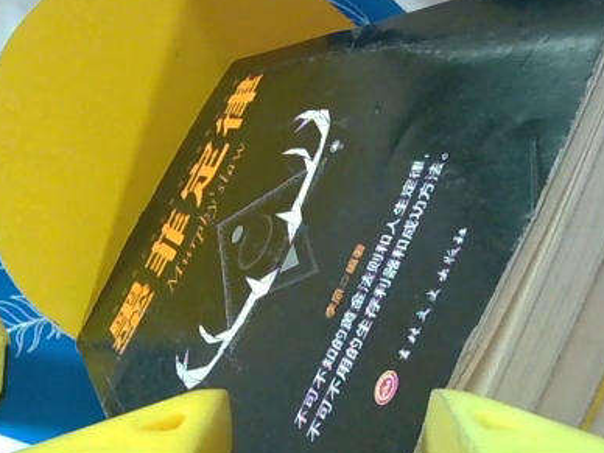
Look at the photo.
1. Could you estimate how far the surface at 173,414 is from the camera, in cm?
about 8.3 cm
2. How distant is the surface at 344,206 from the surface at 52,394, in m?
about 0.803 m
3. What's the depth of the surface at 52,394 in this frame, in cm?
about 83.2 cm
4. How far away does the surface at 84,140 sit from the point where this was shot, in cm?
about 26.0 cm
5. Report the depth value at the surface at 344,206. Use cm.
about 14.2 cm
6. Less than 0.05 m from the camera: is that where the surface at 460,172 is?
nope
